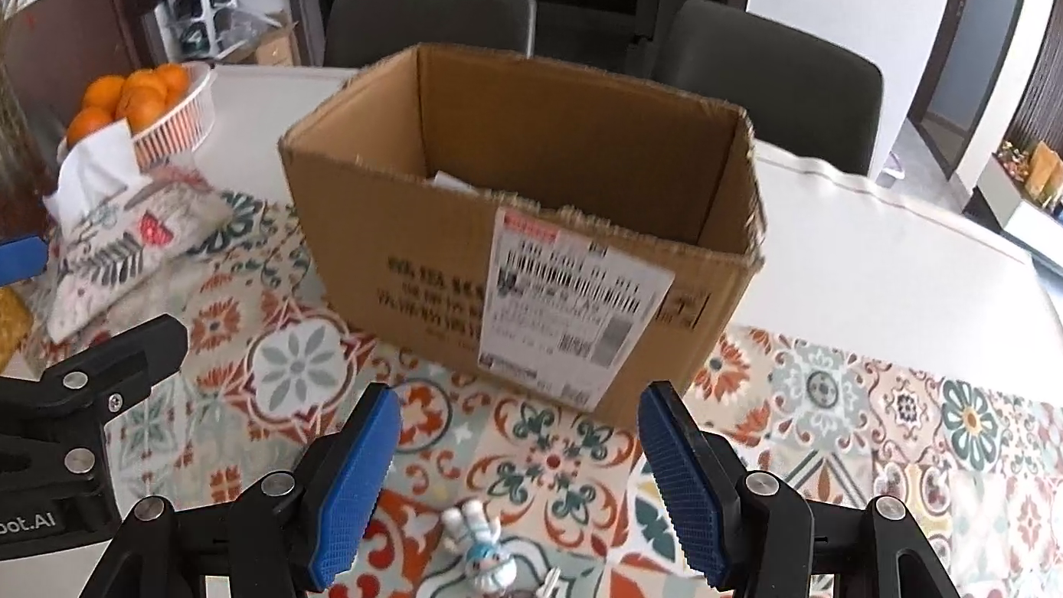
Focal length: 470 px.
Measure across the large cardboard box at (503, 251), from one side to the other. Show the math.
Actual size ≈ 20.7 cm
Opposite edges: (462, 370), (569, 65)
Size in the image = sqrt((569 - 462)^2 + (370 - 65)^2) = 323 px
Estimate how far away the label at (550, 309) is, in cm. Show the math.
Actual size ≈ 7.5 cm
Opposite edges: (487, 284), (635, 344)
Size in the image = sqrt((635 - 487)^2 + (344 - 284)^2) = 160 px
Depth = focal length * actual size / size in the image = 470 * 7.5 / 160 = 22.0 cm
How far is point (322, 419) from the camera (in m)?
0.28
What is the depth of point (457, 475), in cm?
25.9
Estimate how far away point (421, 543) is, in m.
0.23
